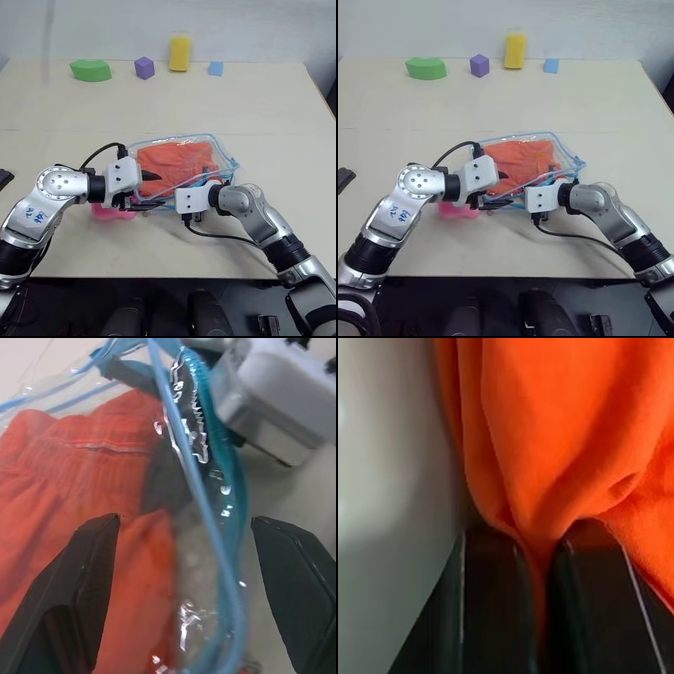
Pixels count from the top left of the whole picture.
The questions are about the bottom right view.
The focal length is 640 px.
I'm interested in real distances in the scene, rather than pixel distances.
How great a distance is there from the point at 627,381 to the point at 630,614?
4.0 cm

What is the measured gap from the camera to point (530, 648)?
0.066 meters

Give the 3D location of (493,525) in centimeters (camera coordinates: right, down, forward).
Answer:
(-0.2, 0.3, 8.8)

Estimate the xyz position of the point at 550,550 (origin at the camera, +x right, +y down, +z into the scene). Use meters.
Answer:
(0.006, 0.006, 0.086)

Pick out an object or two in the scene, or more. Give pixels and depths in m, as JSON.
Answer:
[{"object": "orange cloth", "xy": [634, 361], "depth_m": 0.097}]

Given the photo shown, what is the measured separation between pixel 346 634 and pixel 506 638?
31mm

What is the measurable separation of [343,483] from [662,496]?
1.94 inches

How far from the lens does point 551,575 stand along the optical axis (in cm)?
8.0

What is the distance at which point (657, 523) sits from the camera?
0.325 feet

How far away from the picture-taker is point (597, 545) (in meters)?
0.081

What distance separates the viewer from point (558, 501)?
0.288ft

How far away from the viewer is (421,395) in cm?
9.3

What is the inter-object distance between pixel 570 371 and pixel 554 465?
0.047 feet

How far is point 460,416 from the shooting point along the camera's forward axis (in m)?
0.093

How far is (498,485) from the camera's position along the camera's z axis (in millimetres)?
90
